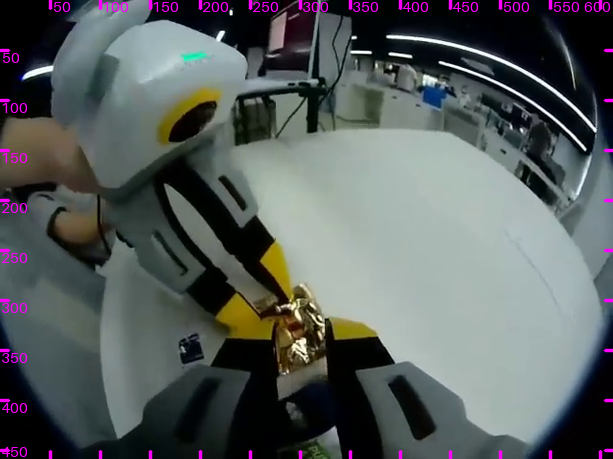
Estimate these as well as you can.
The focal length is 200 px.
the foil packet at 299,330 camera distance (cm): 14.1
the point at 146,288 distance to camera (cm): 15.8
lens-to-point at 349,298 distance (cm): 16.3
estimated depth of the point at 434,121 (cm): 165.2
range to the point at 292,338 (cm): 13.6
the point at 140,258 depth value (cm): 7.8
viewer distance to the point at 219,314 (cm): 10.5
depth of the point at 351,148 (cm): 39.8
